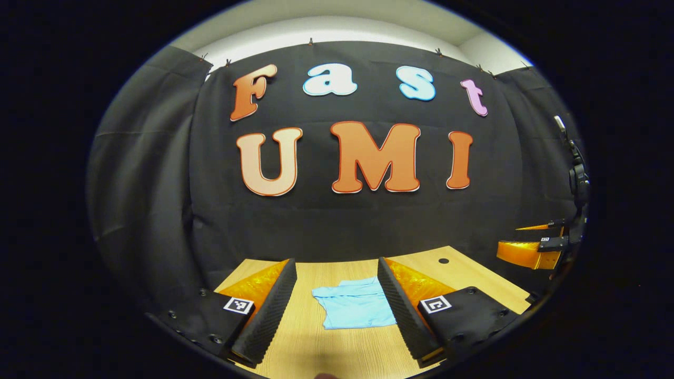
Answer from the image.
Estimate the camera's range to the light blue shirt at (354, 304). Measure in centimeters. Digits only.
43.8
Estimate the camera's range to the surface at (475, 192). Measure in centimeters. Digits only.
67.3
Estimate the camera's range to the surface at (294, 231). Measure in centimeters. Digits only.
69.2
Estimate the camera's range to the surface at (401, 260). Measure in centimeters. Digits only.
68.9
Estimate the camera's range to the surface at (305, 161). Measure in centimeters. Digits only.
63.6
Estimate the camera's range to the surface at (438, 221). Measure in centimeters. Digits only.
70.0
